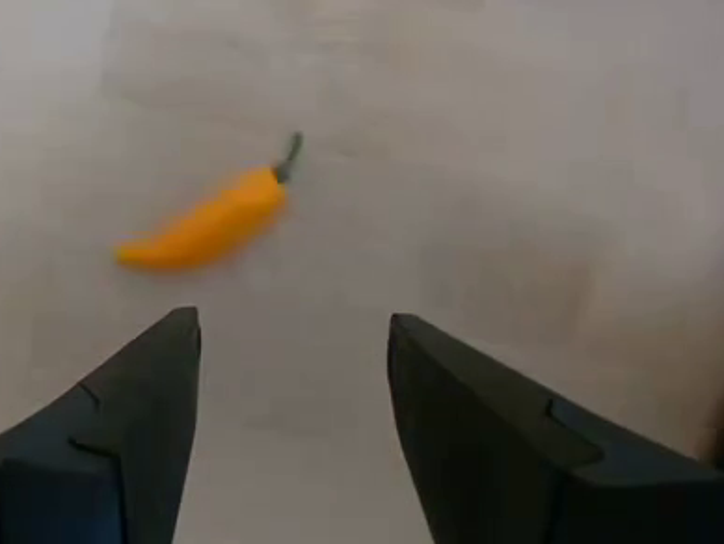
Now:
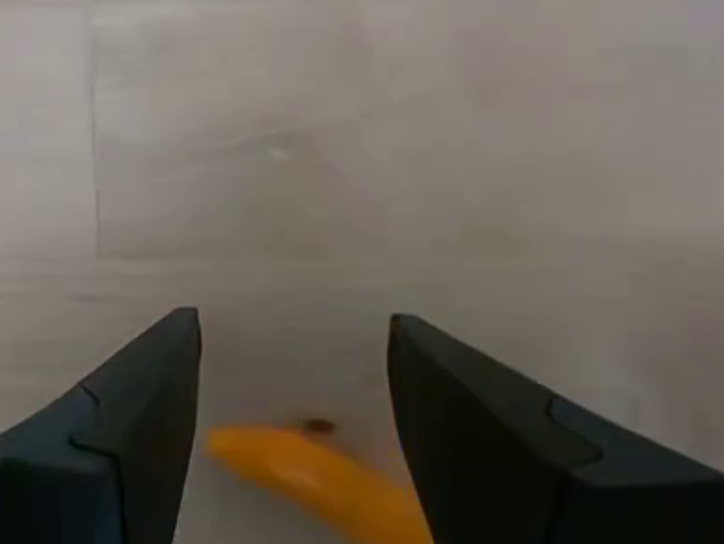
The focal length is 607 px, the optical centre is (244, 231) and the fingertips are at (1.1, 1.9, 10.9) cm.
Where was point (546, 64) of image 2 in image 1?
[421, 48]
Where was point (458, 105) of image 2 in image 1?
[360, 59]
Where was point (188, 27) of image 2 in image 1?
out of view
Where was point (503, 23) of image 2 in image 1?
[402, 13]
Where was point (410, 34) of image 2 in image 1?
[341, 4]
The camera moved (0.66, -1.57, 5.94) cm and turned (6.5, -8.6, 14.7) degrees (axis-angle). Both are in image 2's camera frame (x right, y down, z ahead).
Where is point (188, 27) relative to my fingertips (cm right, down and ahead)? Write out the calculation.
Same point in image 1: out of view, so can't triangulate
Depth by eye ≈ 11.0 cm
Right of the camera = (x - centre x) × depth / focal length = (188 - 244) × 11.0 / 607 = -1.0 cm
Down from the camera = (y - centre y) × depth / focal length = (27 - 231) × 11.0 / 607 = -3.7 cm
Offset = (right, down, depth) - fingertips = (-1.0, -3.7, 11.0) - (1.1, 1.9, 10.9) = (-2.1, -5.6, 0.1) cm
Between the fingers? no
